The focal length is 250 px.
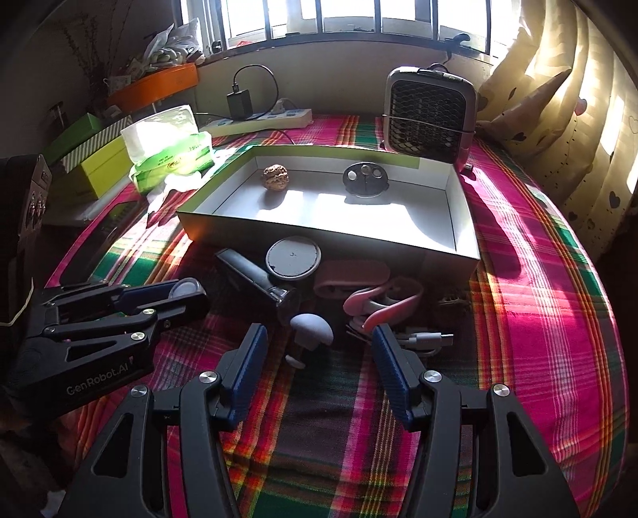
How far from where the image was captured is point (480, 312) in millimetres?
143

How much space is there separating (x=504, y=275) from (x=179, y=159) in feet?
1.37

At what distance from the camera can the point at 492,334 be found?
5.15 inches

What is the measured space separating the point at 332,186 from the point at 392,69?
1.439ft

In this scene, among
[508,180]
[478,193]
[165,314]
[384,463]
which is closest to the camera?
[384,463]

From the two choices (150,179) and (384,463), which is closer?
(384,463)

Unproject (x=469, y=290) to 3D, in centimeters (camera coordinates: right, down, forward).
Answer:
(11.3, 1.7, 15.6)

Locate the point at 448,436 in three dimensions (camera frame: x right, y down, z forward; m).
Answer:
(0.036, 0.046, 0.048)

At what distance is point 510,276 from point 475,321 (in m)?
0.06

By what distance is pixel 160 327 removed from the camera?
111 millimetres

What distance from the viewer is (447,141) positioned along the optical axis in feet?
0.76

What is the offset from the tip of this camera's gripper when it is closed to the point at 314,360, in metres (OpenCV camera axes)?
(-0.003, 0.017, 0.007)

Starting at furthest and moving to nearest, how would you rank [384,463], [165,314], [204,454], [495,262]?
[495,262] > [165,314] > [384,463] > [204,454]

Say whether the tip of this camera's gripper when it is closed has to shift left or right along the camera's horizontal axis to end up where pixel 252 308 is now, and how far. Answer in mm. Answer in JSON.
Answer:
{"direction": "left", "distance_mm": 45}

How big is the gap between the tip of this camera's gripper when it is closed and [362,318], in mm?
28

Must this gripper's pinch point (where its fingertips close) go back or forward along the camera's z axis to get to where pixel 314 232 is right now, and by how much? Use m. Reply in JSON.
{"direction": "forward", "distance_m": 0.027}

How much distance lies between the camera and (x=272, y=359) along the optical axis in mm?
137

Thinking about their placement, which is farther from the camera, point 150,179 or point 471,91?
point 150,179

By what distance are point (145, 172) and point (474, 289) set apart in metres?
0.42

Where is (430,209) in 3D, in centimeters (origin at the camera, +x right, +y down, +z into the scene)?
(11.1, -5.7, 21.8)

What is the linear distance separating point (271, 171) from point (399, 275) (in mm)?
169

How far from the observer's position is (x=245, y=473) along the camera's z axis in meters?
0.09

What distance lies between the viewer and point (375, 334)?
10.9 cm

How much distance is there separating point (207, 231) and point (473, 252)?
204mm

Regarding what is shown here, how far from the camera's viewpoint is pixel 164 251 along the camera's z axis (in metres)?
0.21

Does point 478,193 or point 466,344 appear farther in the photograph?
point 478,193

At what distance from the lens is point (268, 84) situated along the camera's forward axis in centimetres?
50.4
